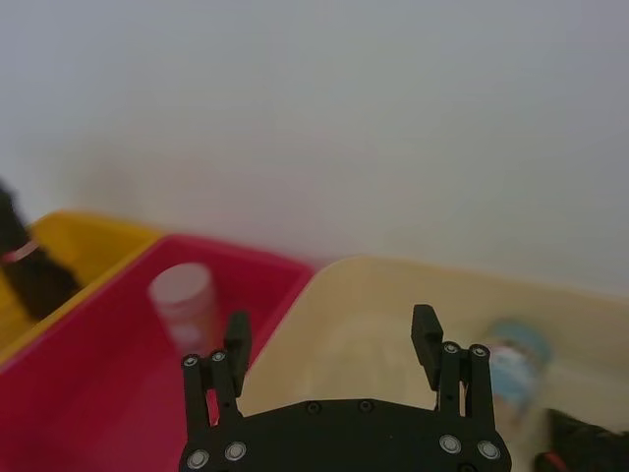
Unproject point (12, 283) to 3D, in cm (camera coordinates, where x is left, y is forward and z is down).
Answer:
(30.7, 38.6, 4.8)

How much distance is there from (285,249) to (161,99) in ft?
0.604

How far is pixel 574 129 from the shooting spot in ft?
0.763

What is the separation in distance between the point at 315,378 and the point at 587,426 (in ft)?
0.665

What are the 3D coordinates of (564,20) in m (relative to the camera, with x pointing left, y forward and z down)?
(-0.134, 0.206, -0.116)

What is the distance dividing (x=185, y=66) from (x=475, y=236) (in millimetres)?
277

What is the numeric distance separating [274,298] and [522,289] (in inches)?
8.69

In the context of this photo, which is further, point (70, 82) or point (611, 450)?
point (70, 82)

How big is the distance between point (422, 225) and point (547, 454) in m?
0.184

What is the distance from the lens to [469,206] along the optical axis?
0.958 ft

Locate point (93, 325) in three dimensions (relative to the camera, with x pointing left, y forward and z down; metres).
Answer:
(0.199, 0.343, 0.080)

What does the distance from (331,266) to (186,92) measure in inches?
7.90

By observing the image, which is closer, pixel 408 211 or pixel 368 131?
pixel 368 131

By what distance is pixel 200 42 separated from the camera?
1.004 feet

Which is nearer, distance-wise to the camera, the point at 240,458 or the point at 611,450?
the point at 240,458

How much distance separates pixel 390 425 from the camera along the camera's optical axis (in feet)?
0.337

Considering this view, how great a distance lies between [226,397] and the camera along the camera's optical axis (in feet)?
0.427

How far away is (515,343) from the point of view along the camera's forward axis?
0.305 meters

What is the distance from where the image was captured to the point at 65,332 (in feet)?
1.045

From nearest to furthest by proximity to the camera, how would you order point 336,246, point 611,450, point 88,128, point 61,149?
point 611,450 < point 336,246 < point 88,128 < point 61,149

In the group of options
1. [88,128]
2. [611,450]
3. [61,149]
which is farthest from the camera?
[61,149]

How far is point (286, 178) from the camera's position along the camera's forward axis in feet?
1.151

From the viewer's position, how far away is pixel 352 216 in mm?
345
